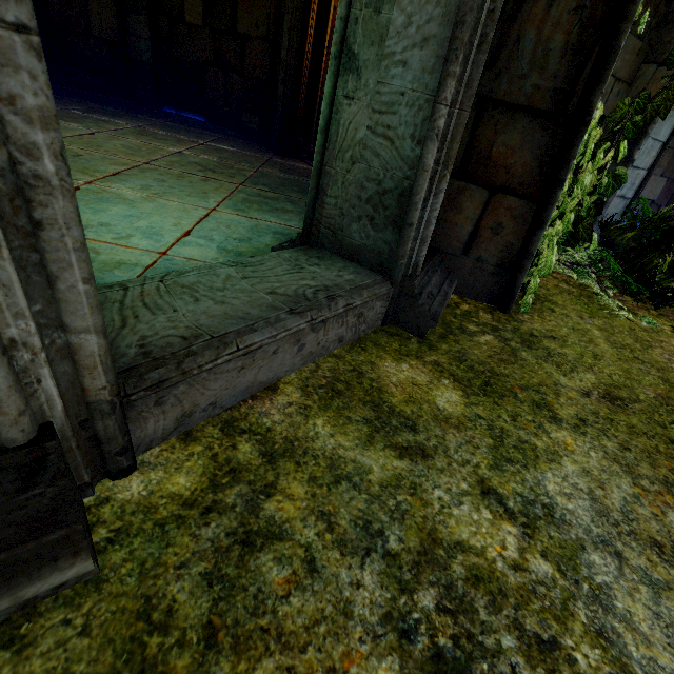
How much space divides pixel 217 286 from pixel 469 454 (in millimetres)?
1418

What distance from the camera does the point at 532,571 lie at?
1161 mm

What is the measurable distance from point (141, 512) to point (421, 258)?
1.92 metres

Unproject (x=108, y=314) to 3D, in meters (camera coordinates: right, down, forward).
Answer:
(-0.88, -0.09, 1.30)

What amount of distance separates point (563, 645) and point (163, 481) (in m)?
1.34

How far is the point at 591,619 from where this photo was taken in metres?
1.07

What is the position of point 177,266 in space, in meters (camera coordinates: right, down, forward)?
(-1.05, -0.46, 2.23)

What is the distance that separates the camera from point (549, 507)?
4.57ft

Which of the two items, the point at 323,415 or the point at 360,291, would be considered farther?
the point at 360,291

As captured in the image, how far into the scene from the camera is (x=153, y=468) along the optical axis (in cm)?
118

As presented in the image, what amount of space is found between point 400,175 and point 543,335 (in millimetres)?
1671

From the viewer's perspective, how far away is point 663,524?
56.0 inches

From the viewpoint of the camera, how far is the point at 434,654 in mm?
930

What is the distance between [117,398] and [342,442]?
0.85m

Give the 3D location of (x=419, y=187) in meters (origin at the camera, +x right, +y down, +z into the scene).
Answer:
(0.44, -0.80, 1.81)

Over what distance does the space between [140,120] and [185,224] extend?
16.8ft

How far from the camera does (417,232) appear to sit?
2035 mm

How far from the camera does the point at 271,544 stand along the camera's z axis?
1062 millimetres

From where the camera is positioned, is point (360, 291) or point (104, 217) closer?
point (360, 291)

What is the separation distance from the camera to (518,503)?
138cm

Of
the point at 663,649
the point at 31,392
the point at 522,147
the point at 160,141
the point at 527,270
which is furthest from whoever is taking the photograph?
the point at 160,141

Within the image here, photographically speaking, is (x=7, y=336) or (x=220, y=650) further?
(x=220, y=650)

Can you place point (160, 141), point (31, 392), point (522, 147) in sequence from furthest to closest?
point (160, 141)
point (522, 147)
point (31, 392)
